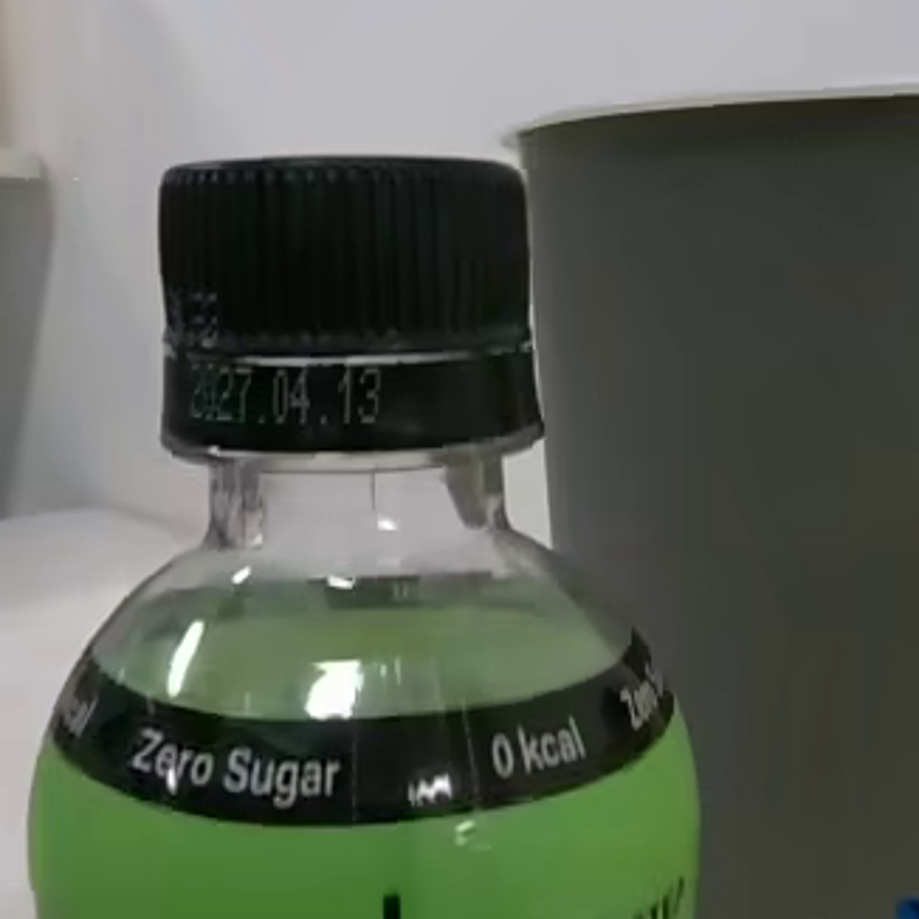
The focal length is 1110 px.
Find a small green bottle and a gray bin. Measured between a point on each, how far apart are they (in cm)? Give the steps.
Small green bottle: at (362, 906), depth ≈ 7.8 cm
Gray bin: at (883, 466), depth ≈ 23.2 cm
Offset in the image plane ≈ 10.7 cm
Depth offset = 23.2 − 7.8 = 15.4 cm
Distance = √(offset in the image plane² + depth offset²) = √(10.7² + 15.4²) = 18.8 cm
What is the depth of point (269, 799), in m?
0.08
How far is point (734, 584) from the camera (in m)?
0.26
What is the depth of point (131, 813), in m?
0.08
